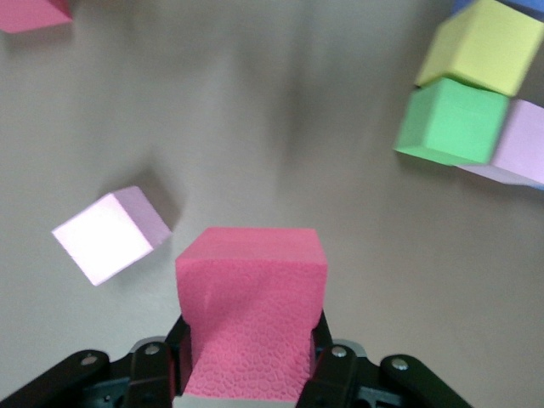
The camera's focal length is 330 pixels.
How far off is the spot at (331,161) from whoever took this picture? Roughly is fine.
Around 34 centimeters.
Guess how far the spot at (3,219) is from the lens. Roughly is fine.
I'd say 33 centimeters.
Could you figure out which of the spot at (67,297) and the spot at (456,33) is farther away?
That would be the spot at (67,297).
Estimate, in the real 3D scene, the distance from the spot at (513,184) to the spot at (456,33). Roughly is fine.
Approximately 16 centimeters.
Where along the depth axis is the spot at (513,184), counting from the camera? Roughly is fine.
33 centimeters from the camera.
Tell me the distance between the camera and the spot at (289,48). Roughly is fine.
Roughly 32 centimeters from the viewpoint.
